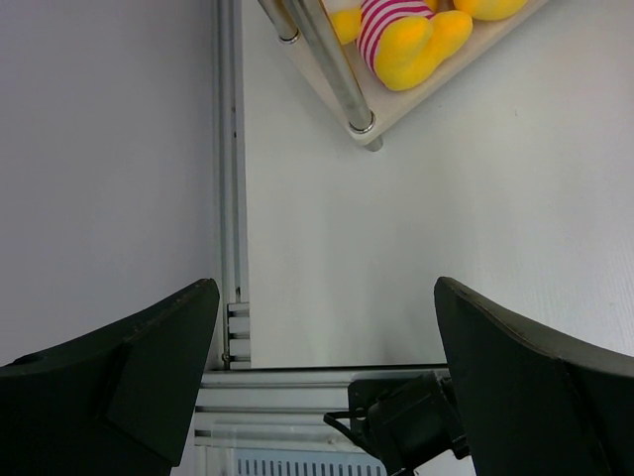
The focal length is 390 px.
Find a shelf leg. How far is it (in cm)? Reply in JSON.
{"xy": [309, 14], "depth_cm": 25.7}
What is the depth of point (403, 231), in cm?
46.1
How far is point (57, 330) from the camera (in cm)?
34.4
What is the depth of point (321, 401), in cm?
46.0
